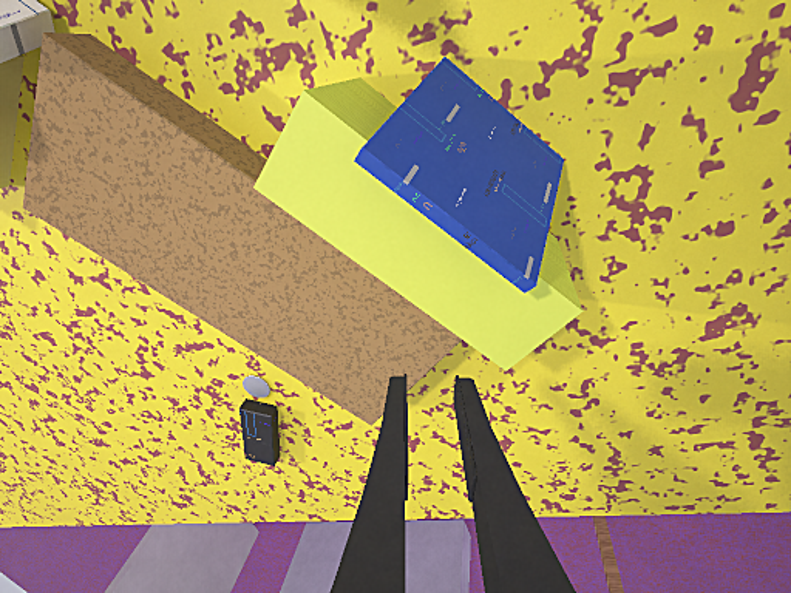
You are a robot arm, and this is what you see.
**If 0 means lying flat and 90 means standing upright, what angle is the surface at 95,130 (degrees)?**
0

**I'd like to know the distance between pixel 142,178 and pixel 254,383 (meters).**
0.165

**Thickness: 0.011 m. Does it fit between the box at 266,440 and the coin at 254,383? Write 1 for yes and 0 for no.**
0

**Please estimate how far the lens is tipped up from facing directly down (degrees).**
33

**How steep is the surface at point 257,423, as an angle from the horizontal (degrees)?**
0

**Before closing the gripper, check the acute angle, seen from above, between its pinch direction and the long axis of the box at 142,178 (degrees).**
33

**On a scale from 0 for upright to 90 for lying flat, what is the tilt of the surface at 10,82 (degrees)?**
0

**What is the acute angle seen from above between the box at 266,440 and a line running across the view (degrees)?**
83

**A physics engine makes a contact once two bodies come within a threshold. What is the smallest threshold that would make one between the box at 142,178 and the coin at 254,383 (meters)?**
0.049

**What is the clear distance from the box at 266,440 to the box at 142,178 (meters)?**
0.067

